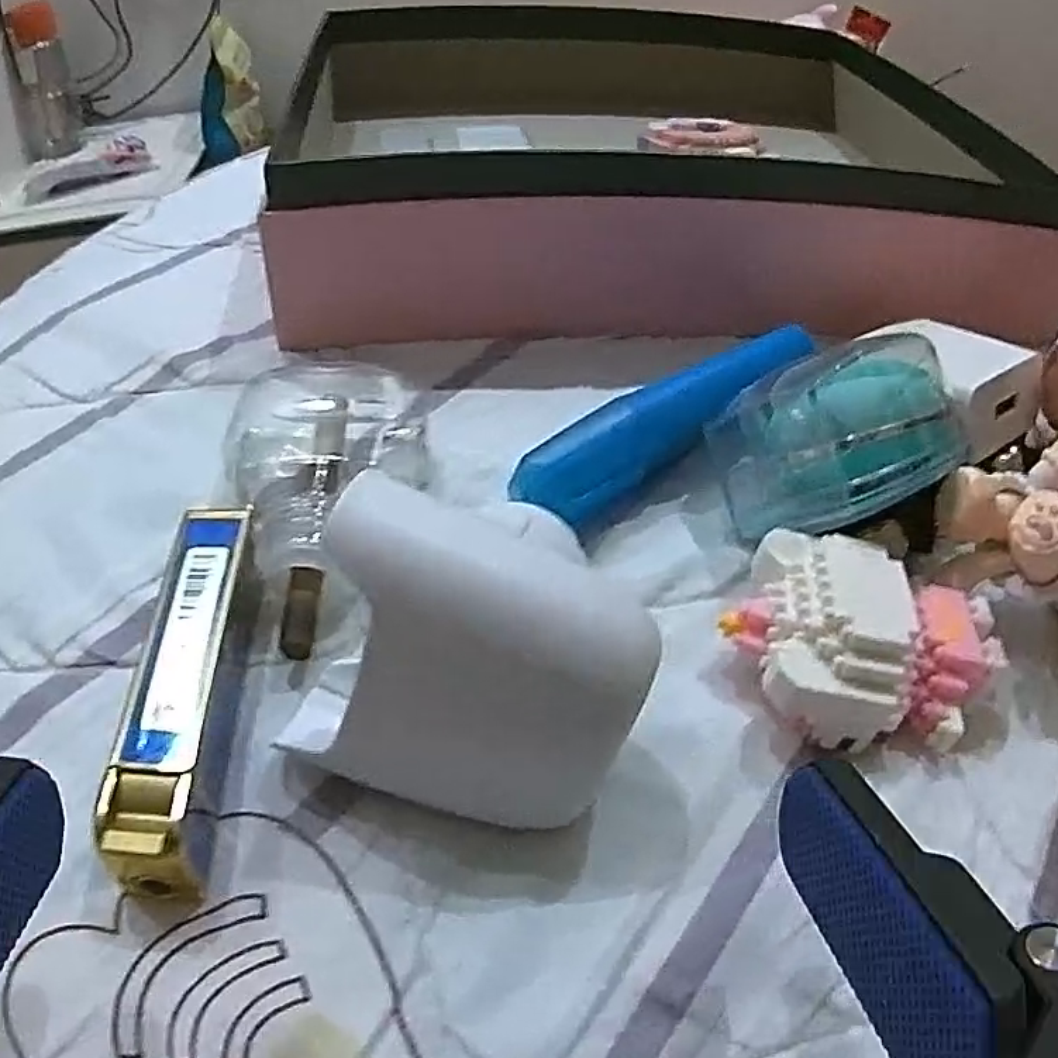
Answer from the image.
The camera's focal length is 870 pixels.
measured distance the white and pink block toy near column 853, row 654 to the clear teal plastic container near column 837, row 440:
51 mm
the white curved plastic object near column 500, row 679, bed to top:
48 mm
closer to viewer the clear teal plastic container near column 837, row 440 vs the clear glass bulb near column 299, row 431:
the clear teal plastic container
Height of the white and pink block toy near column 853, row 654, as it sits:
22 mm
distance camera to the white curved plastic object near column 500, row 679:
125 mm
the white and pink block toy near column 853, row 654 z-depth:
141 mm
